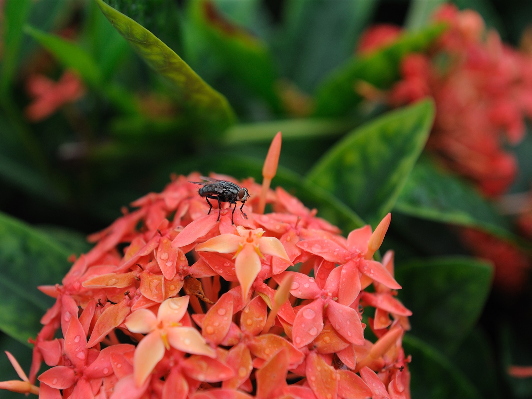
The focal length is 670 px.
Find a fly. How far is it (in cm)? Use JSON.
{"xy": [222, 194], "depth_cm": 11.6}
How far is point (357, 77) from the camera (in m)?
0.185
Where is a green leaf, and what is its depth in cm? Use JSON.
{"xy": [370, 72], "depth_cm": 18.6}
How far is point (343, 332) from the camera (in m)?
0.106
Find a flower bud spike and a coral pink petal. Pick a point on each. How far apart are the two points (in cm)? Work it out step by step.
Flower bud spike: at (269, 169), depth ≈ 12.1 cm
Coral pink petal: at (247, 269), depth ≈ 10.3 cm
Offset in the image plane ≈ 1.7 cm
Depth offset = 12.1 − 10.3 = 1.8 cm
Distance = √(offset in the image plane² + depth offset²) = √(1.7² + 1.8²) = 2.5 cm
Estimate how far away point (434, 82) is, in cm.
18.9
